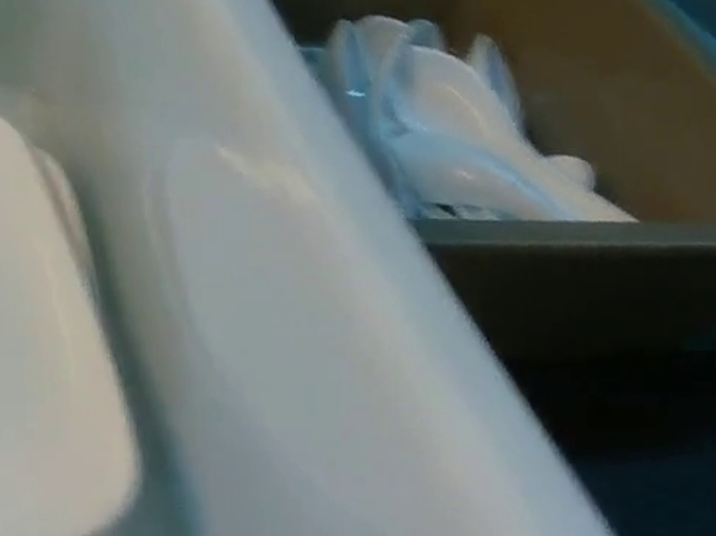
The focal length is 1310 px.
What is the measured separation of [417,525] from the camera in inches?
12.35

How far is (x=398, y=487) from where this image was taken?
0.32 meters

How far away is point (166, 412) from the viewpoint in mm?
466

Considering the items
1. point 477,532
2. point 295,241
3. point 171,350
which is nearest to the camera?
point 477,532

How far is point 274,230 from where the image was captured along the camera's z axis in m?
0.38

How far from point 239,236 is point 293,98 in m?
0.04

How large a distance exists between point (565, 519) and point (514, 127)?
387 mm

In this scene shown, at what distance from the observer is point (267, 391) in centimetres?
39.0

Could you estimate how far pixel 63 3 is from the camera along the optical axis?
56.7 cm

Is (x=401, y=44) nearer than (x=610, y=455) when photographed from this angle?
No

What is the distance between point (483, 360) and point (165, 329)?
172mm

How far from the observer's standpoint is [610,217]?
604 mm

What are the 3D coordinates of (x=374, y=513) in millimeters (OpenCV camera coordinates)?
(4, 61, 332)

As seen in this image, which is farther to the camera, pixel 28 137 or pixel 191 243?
pixel 28 137

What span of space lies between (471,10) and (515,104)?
0.07m

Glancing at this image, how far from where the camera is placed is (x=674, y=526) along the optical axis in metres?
0.50

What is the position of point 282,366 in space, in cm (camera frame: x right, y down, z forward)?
(-2.1, 2.8, 37.9)

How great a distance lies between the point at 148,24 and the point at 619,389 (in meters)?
0.24

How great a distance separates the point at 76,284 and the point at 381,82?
0.20 meters

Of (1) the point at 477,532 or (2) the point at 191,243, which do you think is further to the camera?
(2) the point at 191,243

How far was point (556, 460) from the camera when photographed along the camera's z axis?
11.85 inches

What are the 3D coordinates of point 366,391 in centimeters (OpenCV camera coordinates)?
(0.2, 3.1, 33.7)

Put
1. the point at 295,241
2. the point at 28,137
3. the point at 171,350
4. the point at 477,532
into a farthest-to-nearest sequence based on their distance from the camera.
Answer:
the point at 28,137 > the point at 171,350 > the point at 295,241 > the point at 477,532
